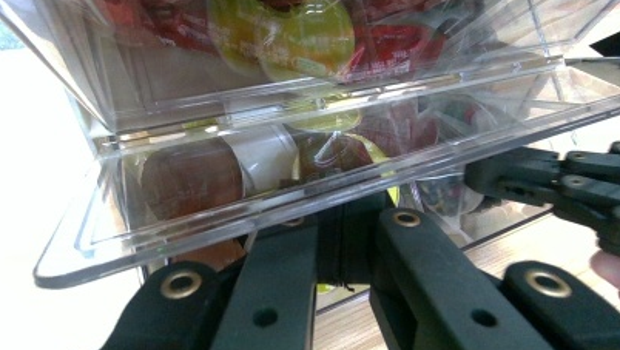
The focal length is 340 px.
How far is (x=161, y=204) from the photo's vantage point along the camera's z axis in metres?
0.139

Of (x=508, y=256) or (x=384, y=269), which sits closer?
(x=384, y=269)

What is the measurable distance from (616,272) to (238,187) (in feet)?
0.525

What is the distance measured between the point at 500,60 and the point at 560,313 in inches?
6.35

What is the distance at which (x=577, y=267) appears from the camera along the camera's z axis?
0.886 ft

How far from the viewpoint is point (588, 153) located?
170mm

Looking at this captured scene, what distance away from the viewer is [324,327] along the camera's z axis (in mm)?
211

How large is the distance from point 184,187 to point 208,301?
100 mm

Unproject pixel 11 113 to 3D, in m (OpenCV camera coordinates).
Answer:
(-0.234, -0.048, 0.258)

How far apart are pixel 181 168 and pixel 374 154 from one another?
0.299 feet

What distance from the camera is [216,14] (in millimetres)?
132

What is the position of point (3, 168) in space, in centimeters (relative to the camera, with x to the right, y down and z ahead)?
(-21.6, -0.4, 23.2)

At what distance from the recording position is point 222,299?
61 millimetres

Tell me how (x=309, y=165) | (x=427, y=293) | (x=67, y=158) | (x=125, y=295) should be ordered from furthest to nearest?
(x=67, y=158) > (x=125, y=295) > (x=309, y=165) > (x=427, y=293)

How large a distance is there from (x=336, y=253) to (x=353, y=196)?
15mm

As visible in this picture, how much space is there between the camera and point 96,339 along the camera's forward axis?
7.31 inches

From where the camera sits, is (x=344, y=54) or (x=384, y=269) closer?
(x=384, y=269)

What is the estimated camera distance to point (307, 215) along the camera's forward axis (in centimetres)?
8.0

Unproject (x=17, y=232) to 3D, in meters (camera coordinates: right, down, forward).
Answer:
(-0.187, 0.036, 0.211)

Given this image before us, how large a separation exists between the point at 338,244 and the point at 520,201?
132 mm

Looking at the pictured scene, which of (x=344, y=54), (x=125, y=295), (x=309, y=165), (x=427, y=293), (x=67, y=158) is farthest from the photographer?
(x=67, y=158)

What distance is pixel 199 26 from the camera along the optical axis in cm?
13.3

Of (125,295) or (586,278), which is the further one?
(586,278)
